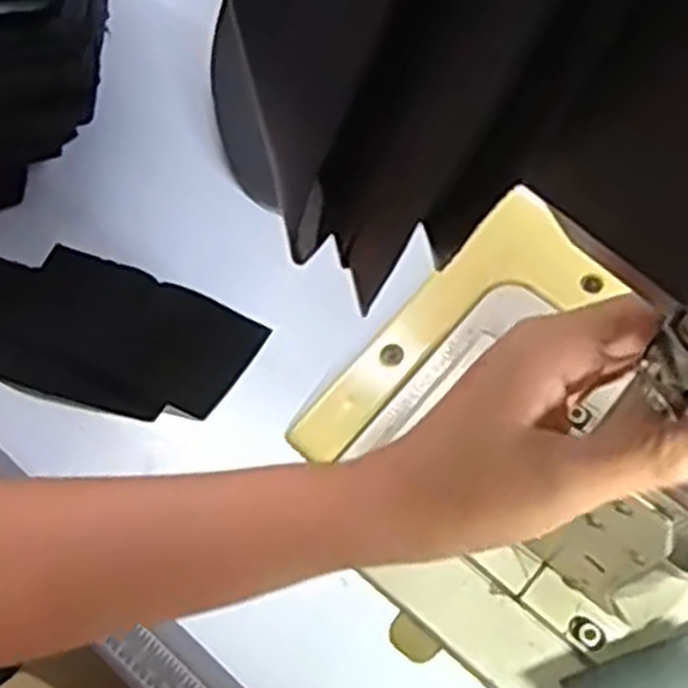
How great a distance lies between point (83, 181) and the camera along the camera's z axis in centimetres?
55.5

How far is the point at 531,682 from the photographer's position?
1.474 ft

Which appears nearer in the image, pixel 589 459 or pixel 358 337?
pixel 589 459

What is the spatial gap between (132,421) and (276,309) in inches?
4.13

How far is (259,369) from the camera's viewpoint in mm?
516

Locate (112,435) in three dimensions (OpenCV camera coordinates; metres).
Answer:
(-0.125, 0.049, 0.486)

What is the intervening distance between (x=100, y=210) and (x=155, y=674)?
0.884ft

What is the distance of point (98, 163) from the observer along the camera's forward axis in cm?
55.8

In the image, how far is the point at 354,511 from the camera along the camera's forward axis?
0.300 meters

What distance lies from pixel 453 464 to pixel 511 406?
0.025 meters

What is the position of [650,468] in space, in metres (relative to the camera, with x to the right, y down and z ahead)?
(0.087, 0.036, 0.276)

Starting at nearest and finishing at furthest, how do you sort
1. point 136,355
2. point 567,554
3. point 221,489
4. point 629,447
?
point 629,447 < point 221,489 < point 567,554 < point 136,355

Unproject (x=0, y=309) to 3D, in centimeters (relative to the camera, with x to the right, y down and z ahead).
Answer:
(-19.9, -2.0, 52.1)

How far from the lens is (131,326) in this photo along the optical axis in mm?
520

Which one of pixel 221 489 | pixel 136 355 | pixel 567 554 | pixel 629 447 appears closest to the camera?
pixel 629 447

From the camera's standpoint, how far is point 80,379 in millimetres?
508

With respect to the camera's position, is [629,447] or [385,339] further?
[385,339]

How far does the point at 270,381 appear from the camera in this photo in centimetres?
51.3

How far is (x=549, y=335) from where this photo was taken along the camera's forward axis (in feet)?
0.965

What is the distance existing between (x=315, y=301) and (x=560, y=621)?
0.213 m

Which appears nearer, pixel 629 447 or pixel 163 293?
pixel 629 447

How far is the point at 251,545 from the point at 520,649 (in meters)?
0.206

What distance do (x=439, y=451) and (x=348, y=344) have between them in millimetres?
233
